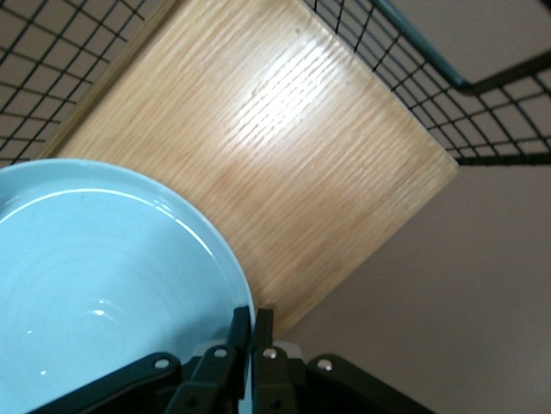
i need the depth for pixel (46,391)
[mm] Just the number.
162
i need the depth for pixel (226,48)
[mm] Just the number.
154
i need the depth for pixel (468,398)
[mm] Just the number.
339
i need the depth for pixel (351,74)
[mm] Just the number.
151
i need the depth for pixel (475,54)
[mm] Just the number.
294
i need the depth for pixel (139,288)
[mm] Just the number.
160
